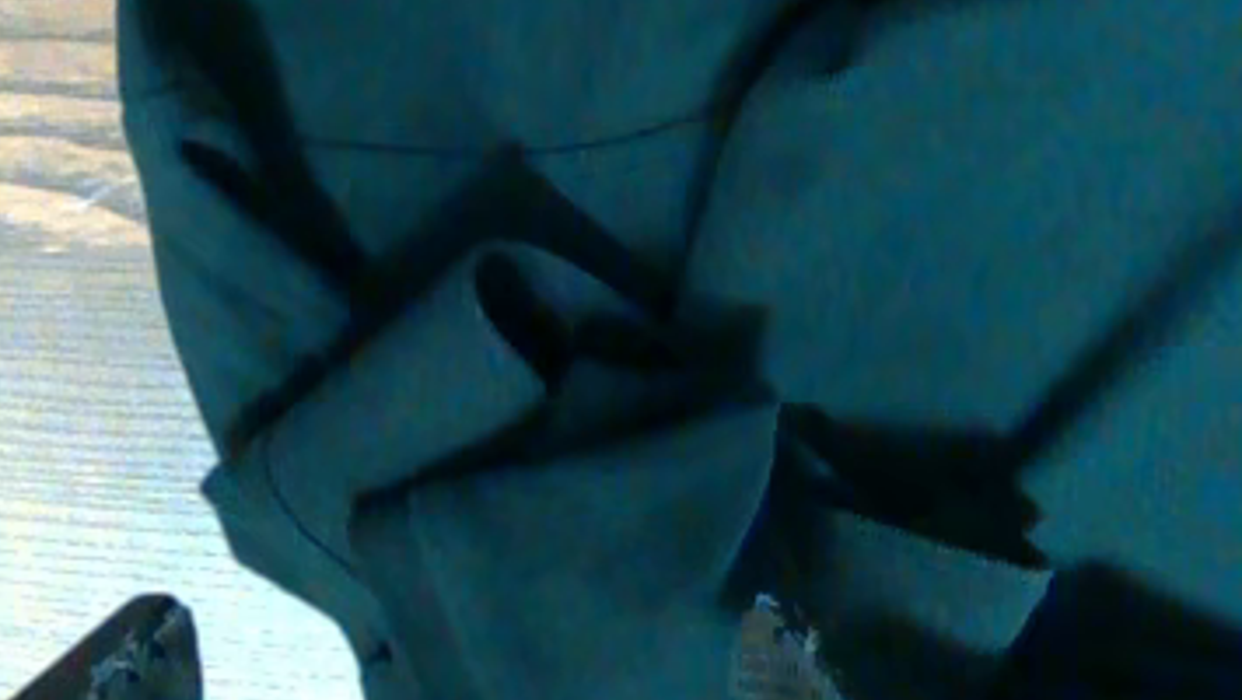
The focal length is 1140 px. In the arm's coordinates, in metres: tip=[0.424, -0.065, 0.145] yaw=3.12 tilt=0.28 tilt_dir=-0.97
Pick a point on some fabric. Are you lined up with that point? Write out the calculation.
Fabric: at (837, 243)
Spot straight below the gripper: (577, 264)
Error right in the picture ≈ 0.050 m
Error up in the picture ≈ 0.006 m
Picture right, in the arm's axes = (cos(yaw), sin(yaw)) = (cos(3.12), sin(3.12)) = (-1.000, 0.022)
Picture up, in the arm's axes = (-sin(yaw), cos(yaw)) = (-0.022, -1.000)
Move = error right · picture right + error up · picture up = 0.050 · (-1.000, 0.022) + 0.006 · (-0.022, -1.000) = (-0.050, -0.005) m
Target = tip + move = (0.424, -0.065) + (-0.050, -0.005) = (0.374, -0.070) m
Distance to move = √((-0.050)² + (-0.005)²) = 0.050 m
Lined up (within 0.02 m)? 0.050 ≥ 0.02, so no
